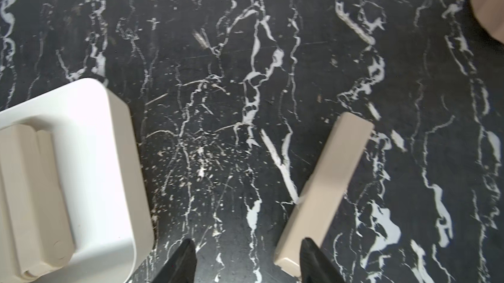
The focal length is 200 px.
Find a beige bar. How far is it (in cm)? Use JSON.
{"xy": [314, 210], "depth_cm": 16.7}
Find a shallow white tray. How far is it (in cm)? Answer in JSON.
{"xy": [86, 117], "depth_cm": 23.8}
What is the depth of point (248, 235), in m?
0.200
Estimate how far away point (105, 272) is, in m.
0.197
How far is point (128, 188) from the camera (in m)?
0.183
